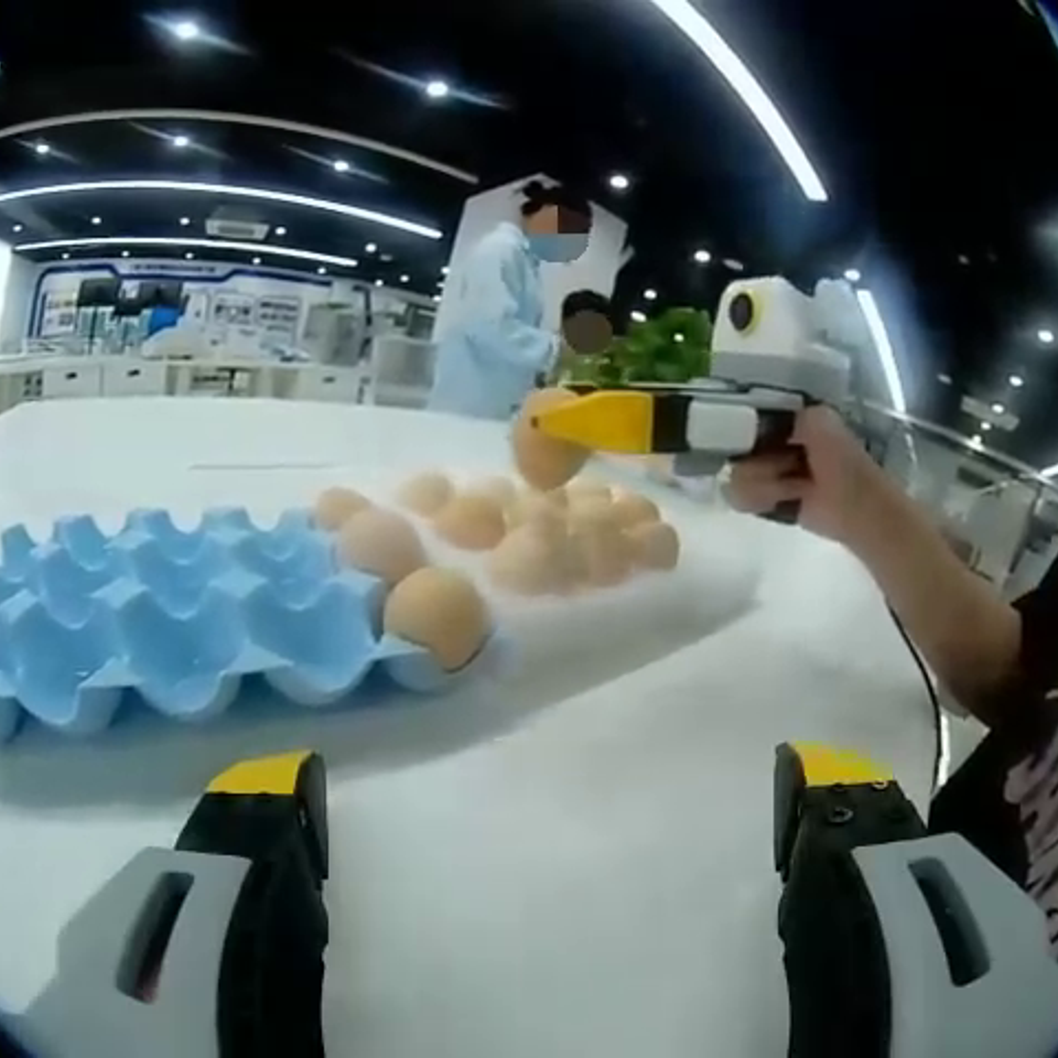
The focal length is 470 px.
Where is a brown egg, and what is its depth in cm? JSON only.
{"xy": [437, 611], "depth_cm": 15.8}
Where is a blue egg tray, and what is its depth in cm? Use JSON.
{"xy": [157, 611], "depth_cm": 11.8}
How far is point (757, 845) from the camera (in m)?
0.122
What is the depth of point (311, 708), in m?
0.146
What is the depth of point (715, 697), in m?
0.210
